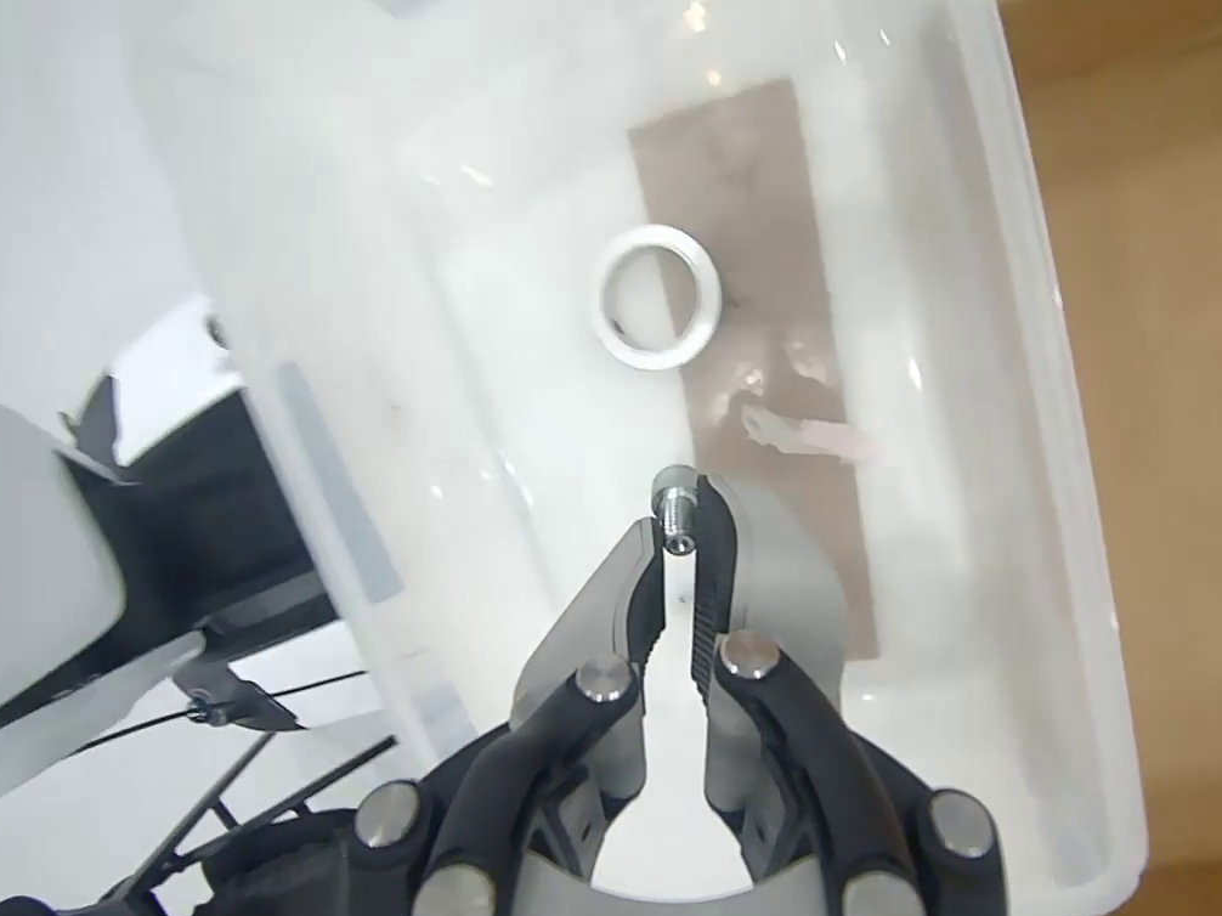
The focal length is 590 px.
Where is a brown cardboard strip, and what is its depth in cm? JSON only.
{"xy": [765, 205], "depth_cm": 20.5}
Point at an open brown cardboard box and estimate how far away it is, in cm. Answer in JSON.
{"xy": [1204, 388], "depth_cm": 18.3}
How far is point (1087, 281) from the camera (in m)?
0.182
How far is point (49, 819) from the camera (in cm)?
166.8
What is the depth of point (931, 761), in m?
0.245
